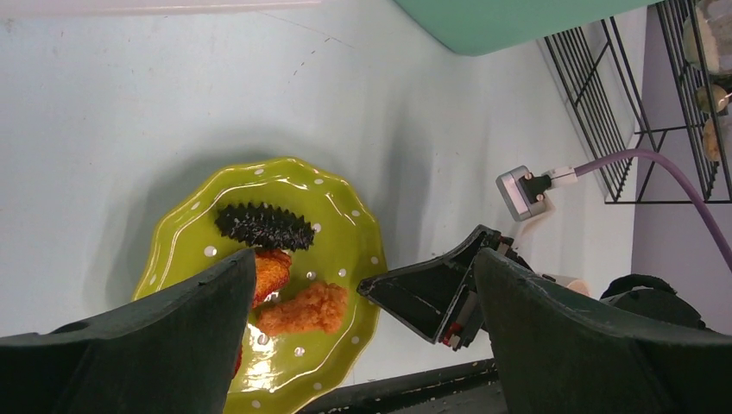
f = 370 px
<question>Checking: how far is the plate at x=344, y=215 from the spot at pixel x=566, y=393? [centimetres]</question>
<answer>25.4 centimetres.</answer>
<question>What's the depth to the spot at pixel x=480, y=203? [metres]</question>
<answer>0.451 metres.</answer>
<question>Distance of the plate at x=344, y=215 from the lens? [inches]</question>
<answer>12.7 inches.</answer>
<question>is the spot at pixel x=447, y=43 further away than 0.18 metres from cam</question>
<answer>Yes.</answer>
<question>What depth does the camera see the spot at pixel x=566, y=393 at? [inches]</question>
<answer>3.1 inches.</answer>
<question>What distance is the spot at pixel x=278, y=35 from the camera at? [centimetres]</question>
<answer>29.4 centimetres.</answer>
